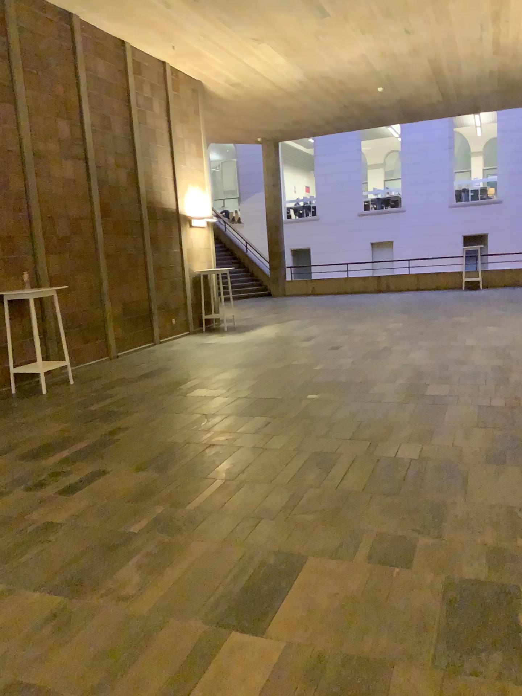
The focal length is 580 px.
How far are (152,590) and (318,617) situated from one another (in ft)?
2.42

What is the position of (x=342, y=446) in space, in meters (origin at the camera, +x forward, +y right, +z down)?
(4.14, 0.59, 0.76)

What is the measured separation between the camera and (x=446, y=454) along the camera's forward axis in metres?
3.83

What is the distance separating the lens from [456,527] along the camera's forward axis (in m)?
2.86

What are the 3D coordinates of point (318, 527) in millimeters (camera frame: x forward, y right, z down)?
(2963, 299, 959)

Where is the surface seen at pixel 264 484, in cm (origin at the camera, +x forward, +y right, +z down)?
(356, 2, 88)

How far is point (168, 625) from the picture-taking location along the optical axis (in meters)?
2.26

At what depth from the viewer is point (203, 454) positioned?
13.6ft

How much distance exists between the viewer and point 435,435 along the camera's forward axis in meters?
4.21

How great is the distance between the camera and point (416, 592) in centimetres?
236

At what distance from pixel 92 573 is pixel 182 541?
0.46 metres

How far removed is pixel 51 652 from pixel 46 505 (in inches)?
55.2

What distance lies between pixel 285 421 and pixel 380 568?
7.50 feet

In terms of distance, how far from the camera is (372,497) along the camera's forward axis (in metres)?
3.27

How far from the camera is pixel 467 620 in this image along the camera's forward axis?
2178 mm

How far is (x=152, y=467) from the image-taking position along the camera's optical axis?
396cm
